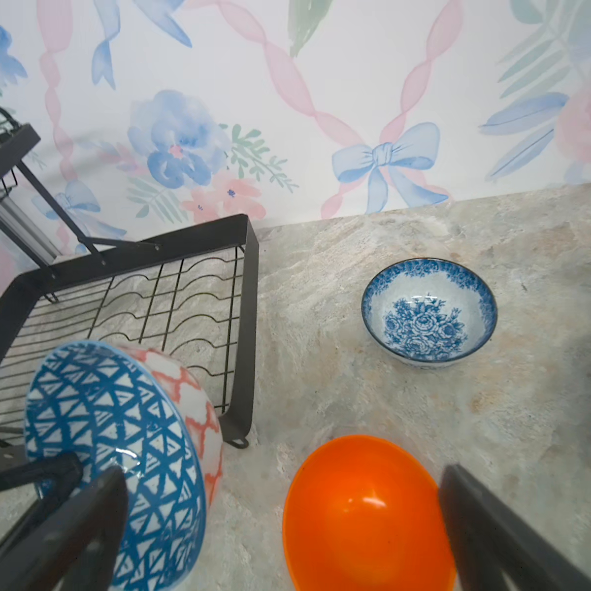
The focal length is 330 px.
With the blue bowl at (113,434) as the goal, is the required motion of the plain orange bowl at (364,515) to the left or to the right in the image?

left

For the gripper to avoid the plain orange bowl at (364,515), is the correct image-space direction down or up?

up

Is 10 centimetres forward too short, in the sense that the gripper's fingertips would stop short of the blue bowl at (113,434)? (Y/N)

N

